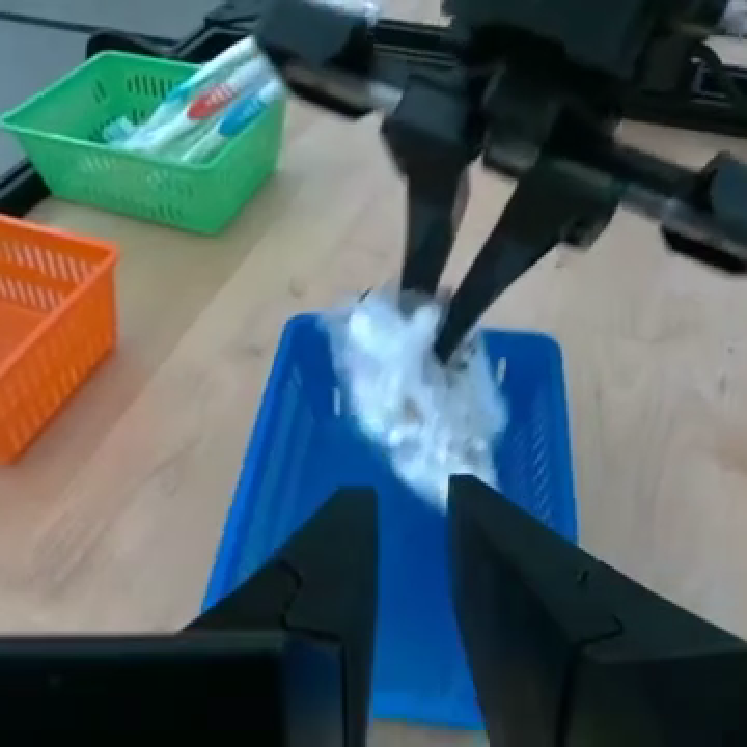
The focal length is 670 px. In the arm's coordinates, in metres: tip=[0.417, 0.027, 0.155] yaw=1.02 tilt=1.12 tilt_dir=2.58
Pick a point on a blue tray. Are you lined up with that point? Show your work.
Blue tray: pixel (310, 457)
Going straight down, the gripper lands: below the picture
Offset right in the picture ≈ -0.025 m
Offset up in the picture ≈ 0.123 m
Picture right, in the arm's axes = (cos(yaw), sin(yaw)) = (cos(1.02), sin(1.02)) = (0.523, 0.852)
Picture up, in the arm's axes = (-sin(yaw), cos(yaw)) = (-0.852, 0.523)
Move = offset right × picture right + offset up × picture up = -0.025 × (0.523, 0.852) + 0.123 × (-0.852, 0.523) = (-0.118, 0.043) m
Goal = tip + move = (0.417, 0.027) + (-0.118, 0.043) = (0.299, 0.070) m
Length of the move = √((-0.118)² + 0.043²) = 0.126 m
Lined up (within 0.02 m)? 0.126 ≥ 0.02, so no
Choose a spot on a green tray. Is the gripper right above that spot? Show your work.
Green tray: pixel (189, 196)
Going straight down, the gripper lands: below the picture
Offset right in the picture ≈ -0.099 m
Offset up in the picture ≈ 0.285 m
Picture right, in the arm's axes = (cos(yaw), sin(yaw)) = (cos(1.02), sin(1.02)) = (0.523, 0.852)
Picture up, in the arm's axes = (-sin(yaw), cos(yaw)) = (-0.852, 0.523)
Move = offset right × picture right + offset up × picture up = -0.099 × (0.523, 0.852) + 0.285 × (-0.852, 0.523) = (-0.295, 0.065) m
Goal = tip + move = (0.417, 0.027) + (-0.295, 0.065) = (0.122, 0.092) m
Length of the move = √((-0.295)² + 0.065²) = 0.302 m
Lined up (within 0.02 m)? 0.302 ≥ 0.02, so no
